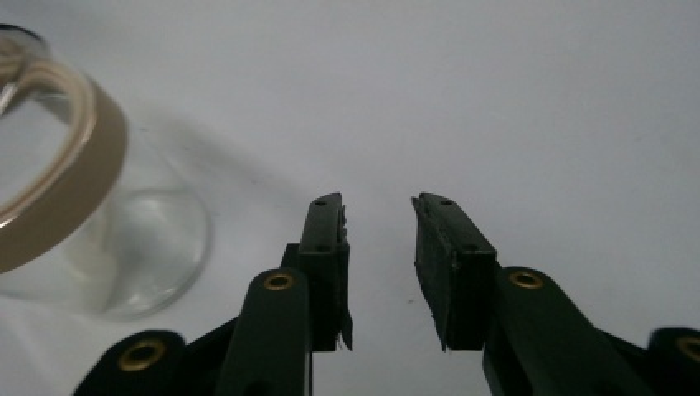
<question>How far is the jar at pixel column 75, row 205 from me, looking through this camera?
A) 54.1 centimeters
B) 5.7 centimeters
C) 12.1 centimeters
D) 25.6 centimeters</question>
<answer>C) 12.1 centimeters</answer>
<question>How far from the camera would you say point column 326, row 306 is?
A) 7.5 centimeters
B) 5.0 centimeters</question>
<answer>A) 7.5 centimeters</answer>
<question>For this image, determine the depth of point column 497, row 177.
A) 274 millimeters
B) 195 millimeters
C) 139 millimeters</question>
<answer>B) 195 millimeters</answer>
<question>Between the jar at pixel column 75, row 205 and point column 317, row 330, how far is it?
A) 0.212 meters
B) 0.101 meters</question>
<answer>B) 0.101 meters</answer>
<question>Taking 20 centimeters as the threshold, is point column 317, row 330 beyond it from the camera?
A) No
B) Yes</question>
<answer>A) No</answer>
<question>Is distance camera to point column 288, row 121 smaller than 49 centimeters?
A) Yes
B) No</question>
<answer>A) Yes</answer>
